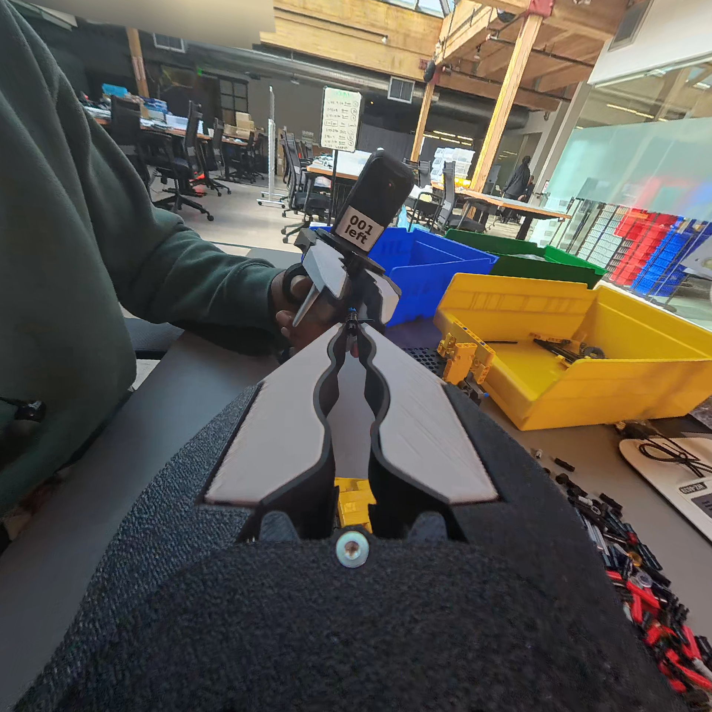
Operator: Who is nearer to the camera, the point at (323, 136) or the point at (444, 260)?
Robot: the point at (444, 260)
Operator: The point at (444, 260) to the point at (323, 136), how far?
Robot: approx. 1902 millimeters
Operator: Need the camera-distance difference: the point at (669, 14) minus the point at (541, 504).
Robot: approx. 3281 millimeters
Operator: Is it the case that the point at (53, 117) is closer to the camera than the point at (182, 335)?
Robot: yes
